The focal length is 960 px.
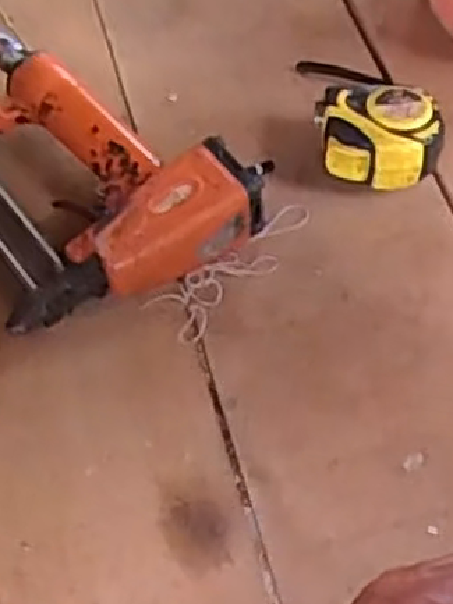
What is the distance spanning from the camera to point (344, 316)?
24.22 inches

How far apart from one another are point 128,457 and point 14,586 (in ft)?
0.319

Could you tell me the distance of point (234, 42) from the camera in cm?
74.5

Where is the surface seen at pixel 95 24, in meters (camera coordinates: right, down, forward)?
(-0.101, -0.214, 0.766)

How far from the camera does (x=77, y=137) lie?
65.8 centimetres

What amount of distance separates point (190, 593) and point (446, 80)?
42.8 centimetres

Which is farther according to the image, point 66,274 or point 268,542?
point 66,274

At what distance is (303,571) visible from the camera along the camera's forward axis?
20.46 inches

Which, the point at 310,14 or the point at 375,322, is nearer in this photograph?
the point at 375,322

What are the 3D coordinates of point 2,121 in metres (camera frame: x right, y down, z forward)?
(-0.153, -0.122, 0.669)

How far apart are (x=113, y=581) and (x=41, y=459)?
8.7 cm

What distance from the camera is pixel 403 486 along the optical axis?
55.2 cm

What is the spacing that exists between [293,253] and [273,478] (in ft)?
0.527

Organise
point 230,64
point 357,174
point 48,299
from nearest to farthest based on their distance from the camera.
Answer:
point 48,299 → point 357,174 → point 230,64

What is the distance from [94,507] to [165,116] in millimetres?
311

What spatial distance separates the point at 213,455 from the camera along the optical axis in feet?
1.829

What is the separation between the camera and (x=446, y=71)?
0.731m

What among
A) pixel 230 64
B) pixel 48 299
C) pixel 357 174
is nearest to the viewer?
pixel 48 299

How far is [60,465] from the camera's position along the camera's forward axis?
0.557 metres

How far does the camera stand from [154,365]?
591mm

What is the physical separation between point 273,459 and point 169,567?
8.8cm

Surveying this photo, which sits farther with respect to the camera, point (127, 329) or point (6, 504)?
point (127, 329)

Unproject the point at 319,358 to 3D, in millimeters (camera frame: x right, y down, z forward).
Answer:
(58, 35, 594)
